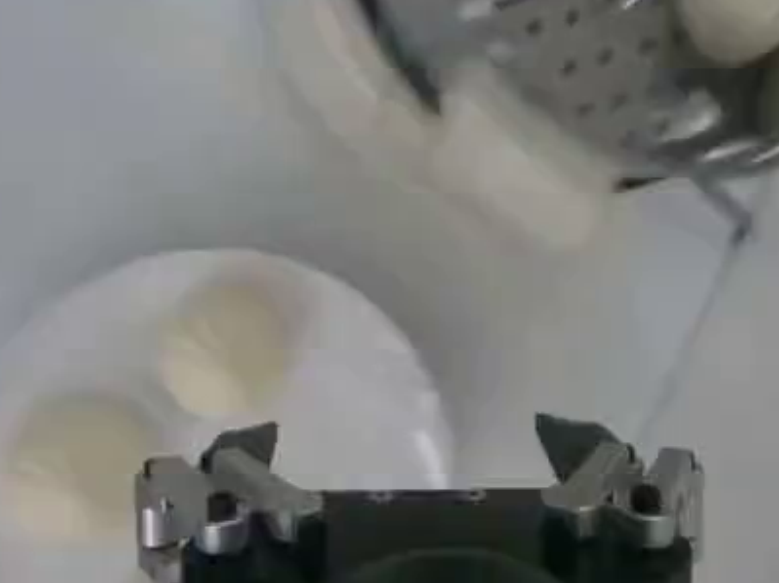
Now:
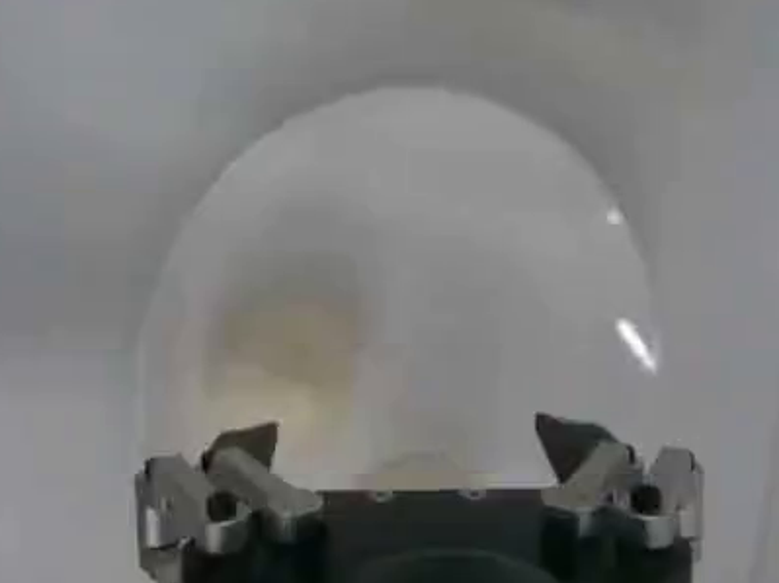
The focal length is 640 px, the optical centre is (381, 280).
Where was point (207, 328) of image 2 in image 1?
[16, 409]
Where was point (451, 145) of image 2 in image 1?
[301, 309]
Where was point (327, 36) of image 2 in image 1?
[225, 179]
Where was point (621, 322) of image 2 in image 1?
hidden
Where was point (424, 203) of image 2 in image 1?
[260, 351]
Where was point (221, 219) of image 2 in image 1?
[61, 318]
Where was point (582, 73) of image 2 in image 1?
[454, 271]
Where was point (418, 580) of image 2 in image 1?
on the gripper
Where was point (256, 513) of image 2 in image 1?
on the gripper
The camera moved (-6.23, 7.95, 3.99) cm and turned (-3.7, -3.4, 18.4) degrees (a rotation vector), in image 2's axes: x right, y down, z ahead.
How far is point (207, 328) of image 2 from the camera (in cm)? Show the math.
Same point in image 1: (16, 409)
Lens distortion: small
Corrected for the turn = (16, 409) rotated by (3.7, 3.4, -18.4) degrees = (119, 462)
Shift in y = 462 - 328 = 134 px
Pixels from centre = 462 - 280 = 182 px
Depth = (focal length · move down - pixels from centre · move ahead) / shift = (640 · 7.95 - 182 · 3.99) / 134 = (5088 - 726.18) / 134 = 4361.82 / 134 = 32.6 cm
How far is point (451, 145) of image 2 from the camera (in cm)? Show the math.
Same point in image 1: (301, 309)
Lens distortion: small
Corrected for the turn = (301, 309) rotated by (3.7, 3.4, -18.4) degrees = (345, 286)
Shift in y = 286 - 145 = 141 px
Pixels from centre = 286 - 280 = 6 px
Depth = (focal length · move down - pixels from centre · move ahead) / shift = (640 · 7.95 - 6 · 3.99) / 141 = (5088 - 23.94) / 141 = 5064.06 / 141 = 35.9 cm
